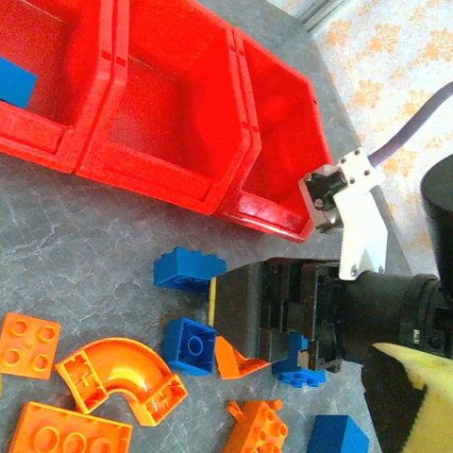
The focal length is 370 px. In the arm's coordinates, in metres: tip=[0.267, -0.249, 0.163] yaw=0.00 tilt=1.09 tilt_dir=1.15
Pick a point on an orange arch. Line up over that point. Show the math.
Orange arch: pixel (124, 377)
Where the gripper would land: (9, 397)
Gap right in the picture ≈ 0.063 m
Gap up in the picture ≈ 0.013 m
Picture right, in the arm's axes = (cos(yaw), sin(yaw)) = (cos(0.00), sin(0.00)) = (1.000, 0.000)
Picture up, in the arm's axes = (-sin(yaw), cos(yaw)) = (0.000, 1.000)
Move = gap right × picture right + gap up × picture up = 0.063 × (1.000, 0.000) + 0.013 × (0.000, 1.000) = (0.063, 0.013) m
Goal = tip + move = (0.267, -0.249) + (0.063, 0.013) = (0.330, -0.236) m
Distance to move = √(0.063² + 0.013²) = 0.064 m
Lined up to begin with (within 0.02 m)? 0.064 ≥ 0.02, so no
